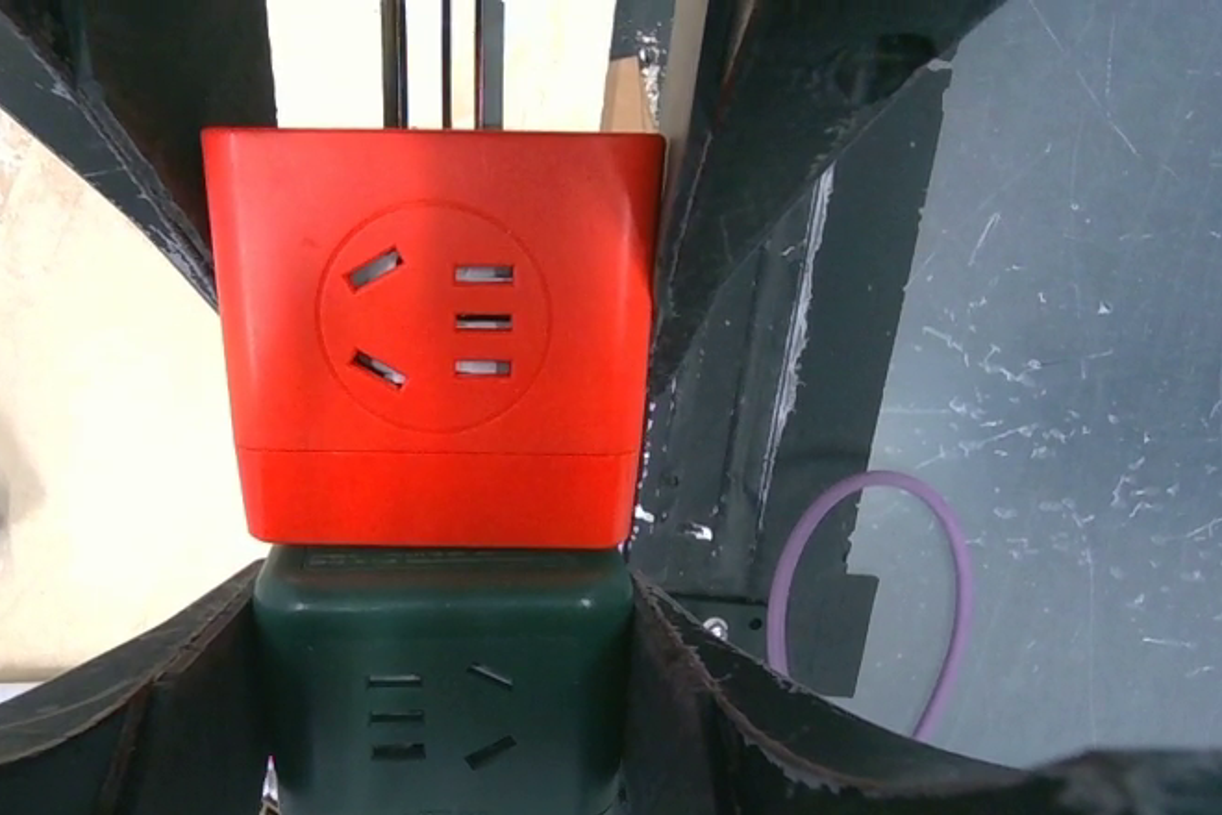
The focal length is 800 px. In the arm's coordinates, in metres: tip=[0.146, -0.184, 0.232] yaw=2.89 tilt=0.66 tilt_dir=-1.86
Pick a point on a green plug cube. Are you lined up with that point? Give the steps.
Green plug cube: at (439, 743)
Going straight down, the gripper lands at: (453, 581)
Error right in the image ≈ -0.002 m
Error up in the image ≈ -0.015 m
Image right, in the arm's axes = (cos(yaw), sin(yaw)) = (cos(2.89), sin(2.89)) = (-0.969, 0.249)
Image up, in the arm's axes = (-sin(yaw), cos(yaw)) = (-0.249, -0.969)
Move = error right × image right + error up × image up = -0.002 × (-0.969, 0.249) + (-0.015) × (-0.249, -0.969) = (0.006, 0.014) m
New position = tip + move = (0.146, -0.184) + (0.006, 0.014) = (0.152, -0.170) m
Distance to move = √(0.006² + 0.014²) = 0.015 m
Lined up (within 0.02 m)? 0.015 < 0.02, so yes
